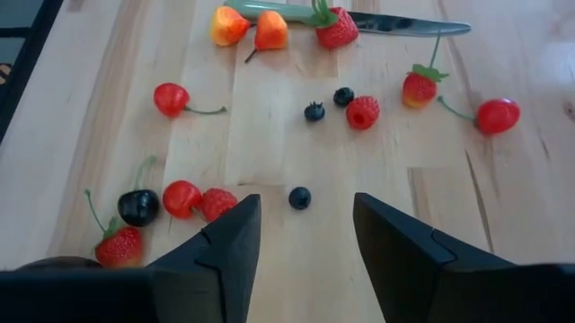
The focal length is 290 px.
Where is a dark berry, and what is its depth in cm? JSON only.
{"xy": [344, 95], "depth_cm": 22.3}
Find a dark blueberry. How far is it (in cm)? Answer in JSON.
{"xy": [300, 196], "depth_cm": 19.3}
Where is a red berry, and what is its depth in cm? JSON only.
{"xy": [362, 112], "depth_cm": 20.6}
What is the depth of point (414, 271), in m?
0.071
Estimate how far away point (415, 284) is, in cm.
7.1
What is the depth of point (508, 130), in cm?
21.5
